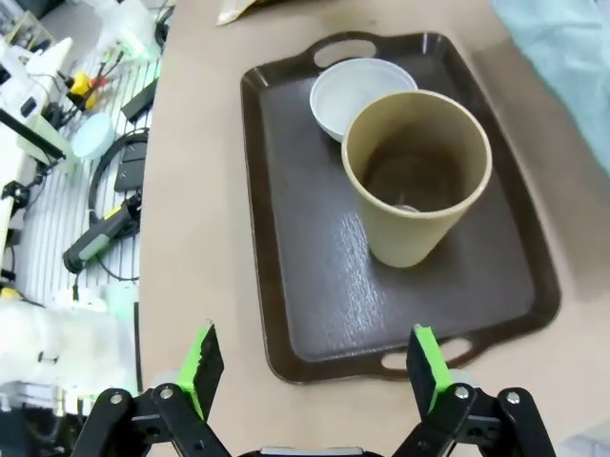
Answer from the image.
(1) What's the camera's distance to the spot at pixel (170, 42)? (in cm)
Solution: approximately 53.1 cm
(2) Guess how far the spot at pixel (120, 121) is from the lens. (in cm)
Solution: approximately 68.3 cm
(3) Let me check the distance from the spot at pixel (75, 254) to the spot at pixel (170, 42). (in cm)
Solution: approximately 42.8 cm
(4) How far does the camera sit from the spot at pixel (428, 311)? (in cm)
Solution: approximately 30.7 cm
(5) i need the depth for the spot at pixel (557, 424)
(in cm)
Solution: approximately 24.3 cm
